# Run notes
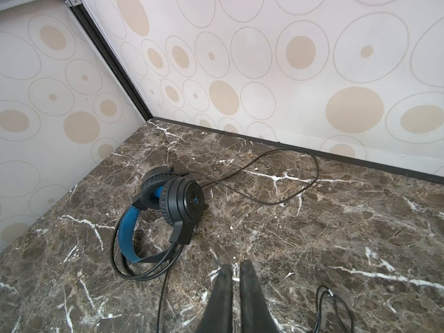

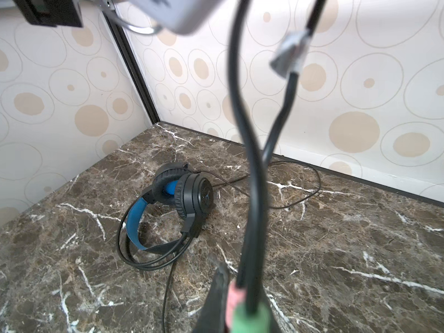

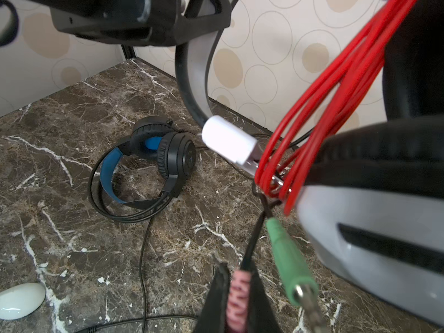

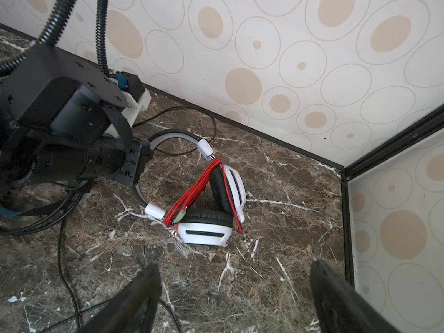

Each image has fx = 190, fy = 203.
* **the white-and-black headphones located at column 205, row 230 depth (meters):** 0.298
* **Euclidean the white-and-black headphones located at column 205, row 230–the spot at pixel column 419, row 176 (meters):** 0.495
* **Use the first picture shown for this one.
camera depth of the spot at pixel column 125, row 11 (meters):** 0.530
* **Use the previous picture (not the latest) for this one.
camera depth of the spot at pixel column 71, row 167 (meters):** 0.454
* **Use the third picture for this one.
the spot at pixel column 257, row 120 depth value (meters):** 0.598
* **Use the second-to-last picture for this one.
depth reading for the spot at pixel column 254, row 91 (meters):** 0.545
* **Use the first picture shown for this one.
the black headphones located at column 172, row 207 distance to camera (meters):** 0.366
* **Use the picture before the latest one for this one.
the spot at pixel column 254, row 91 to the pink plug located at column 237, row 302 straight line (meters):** 0.549
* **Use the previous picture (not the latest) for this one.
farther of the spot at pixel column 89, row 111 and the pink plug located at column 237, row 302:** spot at pixel column 89, row 111
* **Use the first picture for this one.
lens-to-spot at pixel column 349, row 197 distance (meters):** 0.358
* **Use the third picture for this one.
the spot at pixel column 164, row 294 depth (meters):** 0.329
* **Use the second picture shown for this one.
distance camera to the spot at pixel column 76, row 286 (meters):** 0.392
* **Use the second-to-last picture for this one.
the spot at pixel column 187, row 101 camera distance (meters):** 0.138
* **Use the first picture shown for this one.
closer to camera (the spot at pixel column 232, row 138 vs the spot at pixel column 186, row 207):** spot at pixel column 186, row 207
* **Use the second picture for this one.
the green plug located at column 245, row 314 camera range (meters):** 0.066
